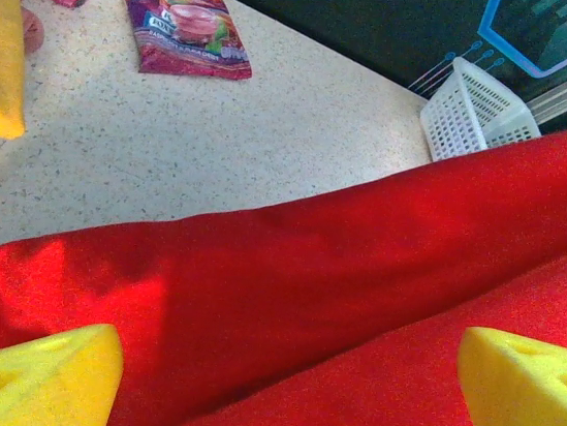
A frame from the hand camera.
farther of the surface at (108, 207) and the surface at (69, 368)	surface at (108, 207)
the surface at (220, 142) depth value (m)	0.411
the surface at (314, 69) distance from viewpoint (m)	0.562
Distance (the surface at (314, 69), the surface at (220, 142)) (m)	0.227
closest between the surface at (249, 2) and the surface at (438, 47)	surface at (249, 2)
